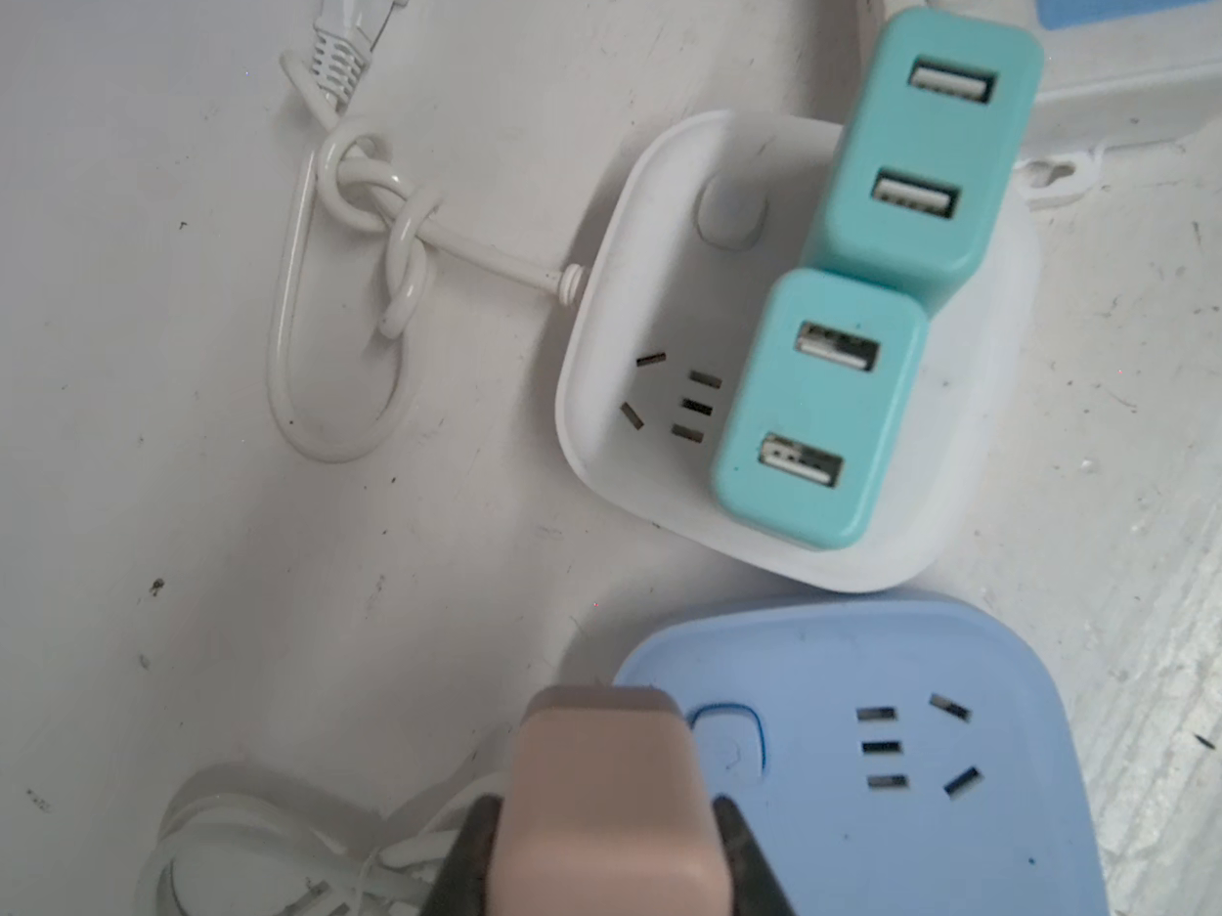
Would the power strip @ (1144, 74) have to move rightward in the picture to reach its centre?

no

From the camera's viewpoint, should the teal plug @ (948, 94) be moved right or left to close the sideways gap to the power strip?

right

